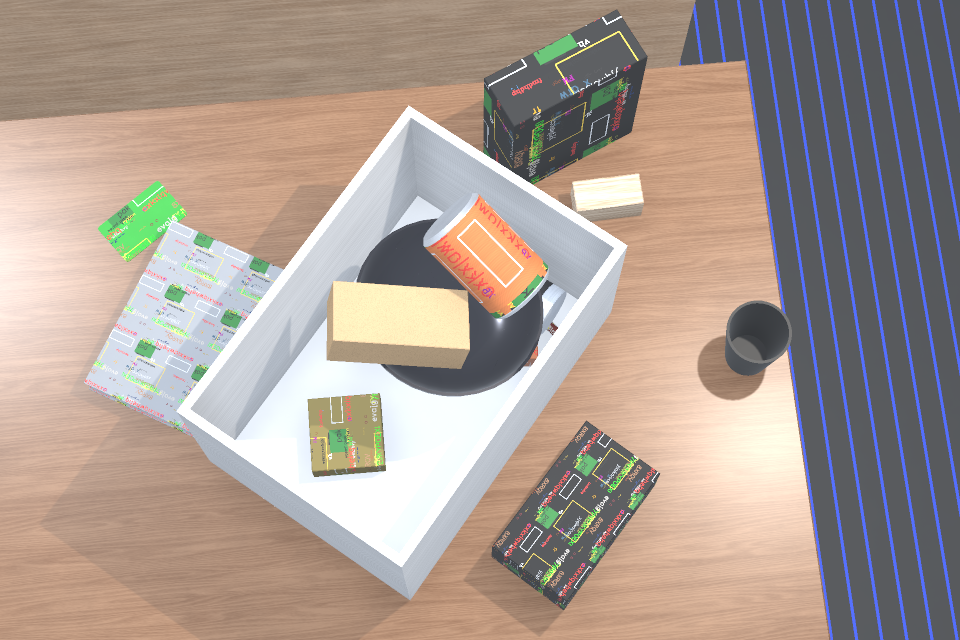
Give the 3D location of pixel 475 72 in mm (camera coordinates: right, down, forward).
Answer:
(-6, -357, 2539)

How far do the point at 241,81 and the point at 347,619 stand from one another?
95.9 cm

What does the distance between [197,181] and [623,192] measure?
0.474m

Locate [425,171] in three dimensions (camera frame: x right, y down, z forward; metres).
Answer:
(-0.058, -0.157, 1.865)

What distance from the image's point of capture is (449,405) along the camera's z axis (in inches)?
74.21

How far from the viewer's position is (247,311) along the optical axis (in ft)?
6.202

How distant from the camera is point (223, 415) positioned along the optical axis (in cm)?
177.6

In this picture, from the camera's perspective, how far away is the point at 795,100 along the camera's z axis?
2968 mm

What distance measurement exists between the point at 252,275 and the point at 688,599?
22.75 inches

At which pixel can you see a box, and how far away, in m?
(574, 515), 1.785 m

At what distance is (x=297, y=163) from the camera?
196.9 centimetres

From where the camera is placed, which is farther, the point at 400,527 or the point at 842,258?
the point at 842,258

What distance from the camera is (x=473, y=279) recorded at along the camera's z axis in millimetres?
1706

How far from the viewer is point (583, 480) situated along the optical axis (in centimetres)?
179.5

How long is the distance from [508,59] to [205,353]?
0.822m

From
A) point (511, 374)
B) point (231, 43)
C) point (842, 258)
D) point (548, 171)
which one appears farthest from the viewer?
point (842, 258)

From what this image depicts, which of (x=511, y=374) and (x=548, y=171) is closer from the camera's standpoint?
(x=511, y=374)

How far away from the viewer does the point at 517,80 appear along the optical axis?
1783 millimetres
